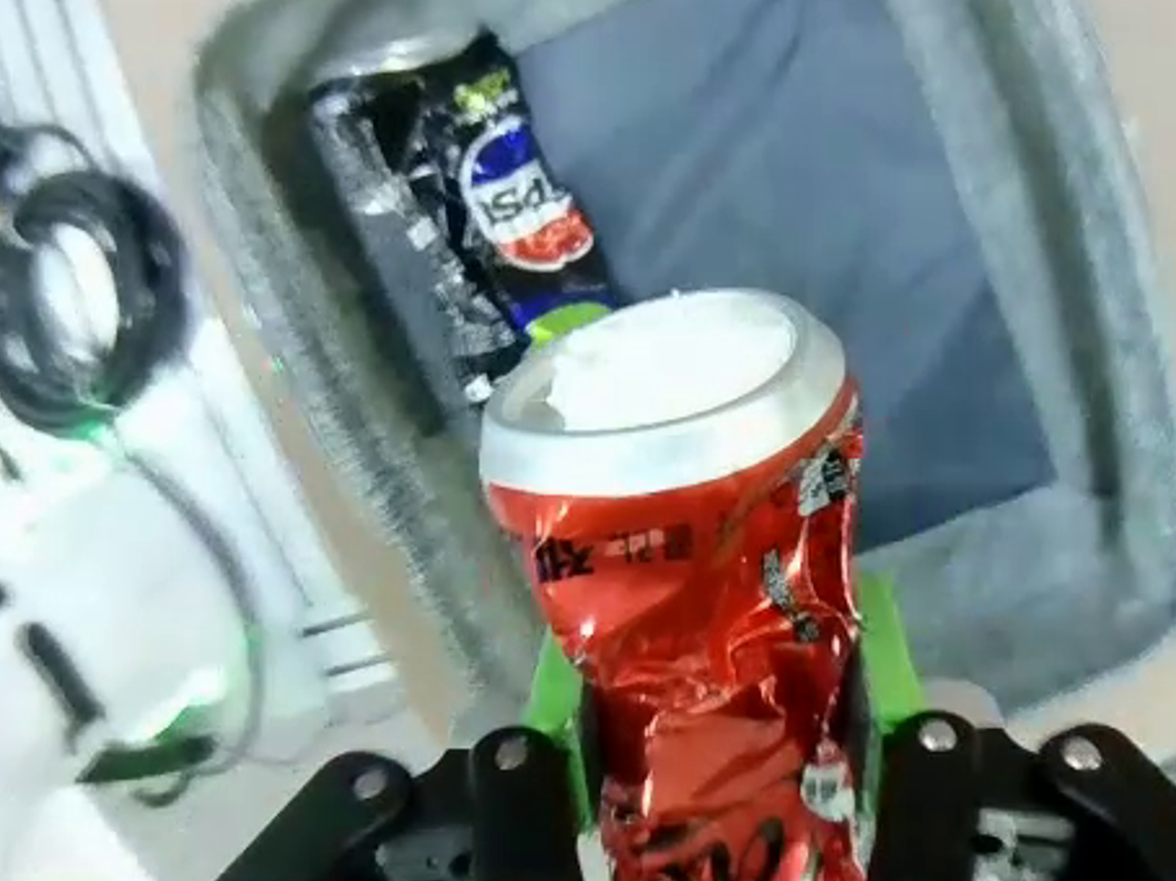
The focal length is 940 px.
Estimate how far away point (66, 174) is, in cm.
43.5
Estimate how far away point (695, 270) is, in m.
0.302
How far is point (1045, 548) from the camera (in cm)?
30.6
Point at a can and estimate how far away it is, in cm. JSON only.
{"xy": [672, 454], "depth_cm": 11.6}
